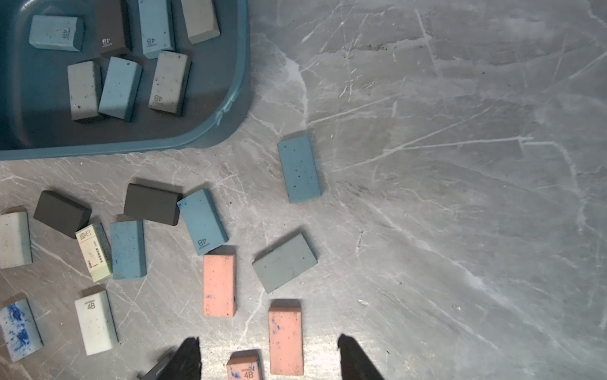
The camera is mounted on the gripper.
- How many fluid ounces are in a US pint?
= There are 16 US fluid ounces in a US pint.
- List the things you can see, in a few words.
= Coloured eraser-like blocks, a blue container, a grey marbled surface, dark gripper tips.
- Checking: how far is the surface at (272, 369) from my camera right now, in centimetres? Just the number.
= 20.6
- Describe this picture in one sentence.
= Small rectangular blocks that look like erasers, in blue, grey, black, white and pink, lie on a grey marbled surface, with more of them in a blue container at the top left.
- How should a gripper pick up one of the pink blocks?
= Close the fingers gently on its two long sides and lift it straight up.
